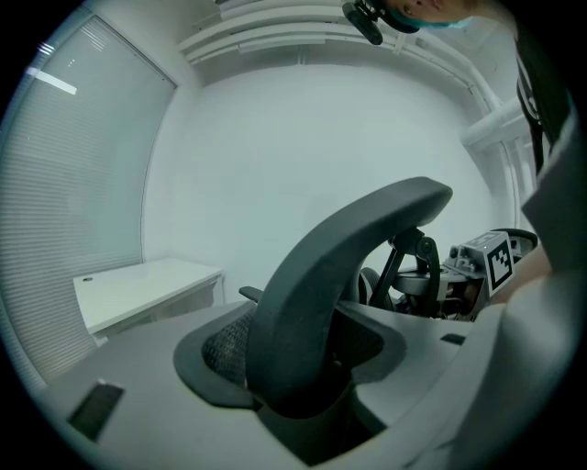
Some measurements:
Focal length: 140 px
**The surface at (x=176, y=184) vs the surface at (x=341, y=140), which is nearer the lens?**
surface at (x=341, y=140)

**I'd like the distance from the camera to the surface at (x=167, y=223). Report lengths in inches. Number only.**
37.7

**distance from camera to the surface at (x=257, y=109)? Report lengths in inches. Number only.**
34.1

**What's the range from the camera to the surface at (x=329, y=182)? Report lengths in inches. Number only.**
32.2

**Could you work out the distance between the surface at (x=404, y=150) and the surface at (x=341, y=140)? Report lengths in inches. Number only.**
19.0

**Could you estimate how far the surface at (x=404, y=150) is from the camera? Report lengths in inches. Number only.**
29.2

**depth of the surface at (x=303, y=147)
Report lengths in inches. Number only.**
32.8

